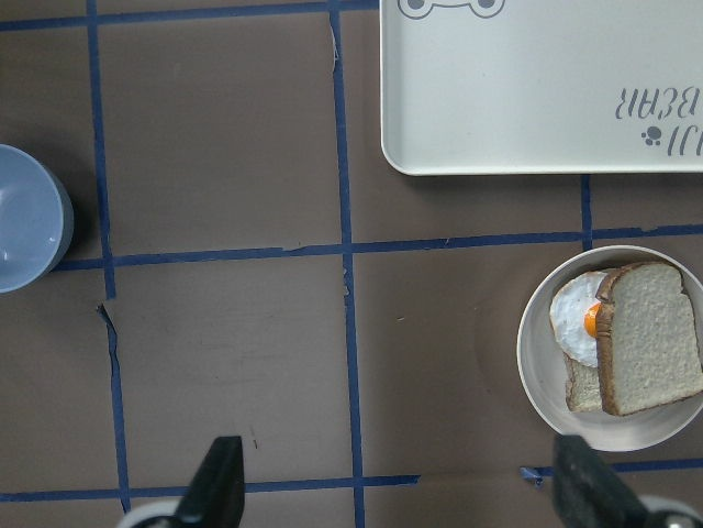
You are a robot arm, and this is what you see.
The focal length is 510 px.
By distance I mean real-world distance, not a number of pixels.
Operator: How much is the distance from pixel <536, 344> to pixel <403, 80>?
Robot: 11.6 in
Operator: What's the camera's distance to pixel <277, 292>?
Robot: 20.2 in
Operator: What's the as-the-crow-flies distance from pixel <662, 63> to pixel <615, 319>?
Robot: 10.2 in
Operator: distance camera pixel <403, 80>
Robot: 19.8 in
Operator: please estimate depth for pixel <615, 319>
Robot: 18.4 in
